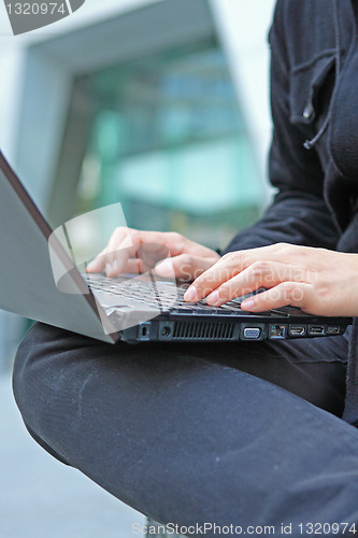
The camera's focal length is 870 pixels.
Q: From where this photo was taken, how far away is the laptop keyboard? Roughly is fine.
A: ~88 centimeters
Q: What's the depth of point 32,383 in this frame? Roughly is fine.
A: ~86 centimeters
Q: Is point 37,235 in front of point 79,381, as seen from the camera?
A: Yes
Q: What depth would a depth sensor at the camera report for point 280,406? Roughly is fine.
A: ~76 centimeters
